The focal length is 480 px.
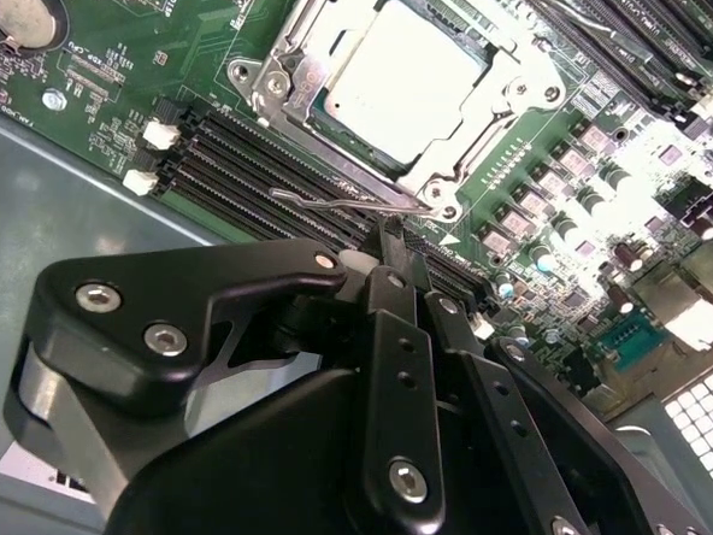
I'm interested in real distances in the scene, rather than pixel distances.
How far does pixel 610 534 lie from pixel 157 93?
0.597 feet

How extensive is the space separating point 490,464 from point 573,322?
6.44 inches

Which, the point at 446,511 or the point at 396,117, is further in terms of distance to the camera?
the point at 396,117

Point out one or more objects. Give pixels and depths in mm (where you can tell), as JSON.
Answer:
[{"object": "cpu cover", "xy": [331, 41], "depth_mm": 154}, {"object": "thin wire locking lever", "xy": [357, 204]}]

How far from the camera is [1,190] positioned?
181 millimetres

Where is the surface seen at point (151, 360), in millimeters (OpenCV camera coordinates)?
(-30, 14, 69)

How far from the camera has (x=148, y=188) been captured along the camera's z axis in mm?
171

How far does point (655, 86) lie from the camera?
0.163 metres

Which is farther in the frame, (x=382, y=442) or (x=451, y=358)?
(x=451, y=358)

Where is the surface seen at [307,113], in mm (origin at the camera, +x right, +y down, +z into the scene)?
(-17, -53, 166)

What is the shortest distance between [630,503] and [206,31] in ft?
0.569

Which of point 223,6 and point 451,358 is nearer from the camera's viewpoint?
point 451,358

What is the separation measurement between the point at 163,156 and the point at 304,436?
129 mm

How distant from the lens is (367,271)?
0.132 meters

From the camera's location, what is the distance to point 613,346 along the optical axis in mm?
224

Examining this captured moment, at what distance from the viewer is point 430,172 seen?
6.97 inches

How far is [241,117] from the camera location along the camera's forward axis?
17.3 centimetres

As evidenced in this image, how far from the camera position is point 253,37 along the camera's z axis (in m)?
0.160
